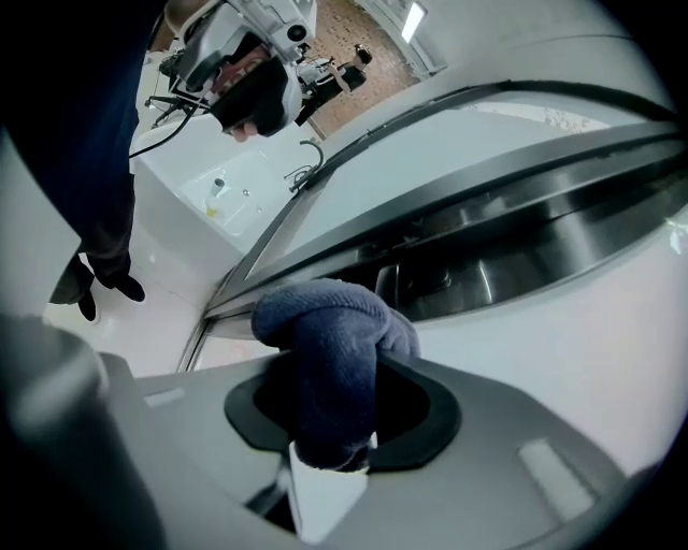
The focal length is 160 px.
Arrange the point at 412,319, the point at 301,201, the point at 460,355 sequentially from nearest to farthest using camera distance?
1. the point at 460,355
2. the point at 412,319
3. the point at 301,201

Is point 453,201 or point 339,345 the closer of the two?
point 339,345

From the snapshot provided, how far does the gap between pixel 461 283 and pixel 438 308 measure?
3.7cm

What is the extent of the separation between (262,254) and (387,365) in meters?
1.145

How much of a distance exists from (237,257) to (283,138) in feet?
4.566

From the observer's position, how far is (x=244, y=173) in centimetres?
112.7

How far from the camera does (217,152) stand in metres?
0.923

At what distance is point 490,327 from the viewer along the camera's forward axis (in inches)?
4.47

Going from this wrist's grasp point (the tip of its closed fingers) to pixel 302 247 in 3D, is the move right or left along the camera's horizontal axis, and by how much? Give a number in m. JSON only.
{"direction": "left", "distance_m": 0.081}

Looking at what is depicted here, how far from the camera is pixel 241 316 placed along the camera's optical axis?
0.485 meters

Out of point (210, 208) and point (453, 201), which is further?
point (210, 208)

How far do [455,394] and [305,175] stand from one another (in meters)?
1.210

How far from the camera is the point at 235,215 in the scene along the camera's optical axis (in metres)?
0.978

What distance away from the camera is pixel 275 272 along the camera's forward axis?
34.8 centimetres

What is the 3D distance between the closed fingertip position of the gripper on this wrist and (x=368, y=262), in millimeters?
125

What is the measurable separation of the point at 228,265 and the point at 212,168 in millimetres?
902

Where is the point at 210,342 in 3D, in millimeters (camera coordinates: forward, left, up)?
(587, 623, -336)

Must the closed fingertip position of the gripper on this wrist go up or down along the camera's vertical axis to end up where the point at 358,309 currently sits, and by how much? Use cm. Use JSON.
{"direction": "up", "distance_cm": 3.1}

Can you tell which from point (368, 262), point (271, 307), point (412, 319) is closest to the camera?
point (271, 307)

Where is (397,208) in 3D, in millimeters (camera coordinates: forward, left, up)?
(216, -76, 87)

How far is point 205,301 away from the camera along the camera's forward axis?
0.775 meters

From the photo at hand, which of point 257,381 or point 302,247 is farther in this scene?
point 302,247

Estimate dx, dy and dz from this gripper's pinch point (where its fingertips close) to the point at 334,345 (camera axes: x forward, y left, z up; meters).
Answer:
(-0.031, -0.002, 0.016)

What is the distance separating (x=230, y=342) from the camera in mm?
445

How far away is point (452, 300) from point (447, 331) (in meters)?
0.032

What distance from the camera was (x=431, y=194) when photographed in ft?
0.617

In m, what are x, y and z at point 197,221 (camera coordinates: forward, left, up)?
(0.476, 0.558, 0.184)
